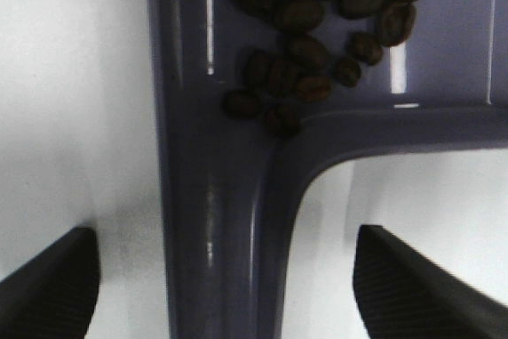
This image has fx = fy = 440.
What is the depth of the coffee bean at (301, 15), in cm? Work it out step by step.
Actual size ≈ 1.4 cm
Edge pixels: (274, 15), (324, 15)
Apparent size = 324 − 274 = 50 px
Depth = focal length × actual size / apparent size = 440 × 1.4 / 50 = 12.3 cm
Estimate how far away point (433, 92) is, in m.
0.135
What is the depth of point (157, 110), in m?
0.122
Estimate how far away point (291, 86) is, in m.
0.124
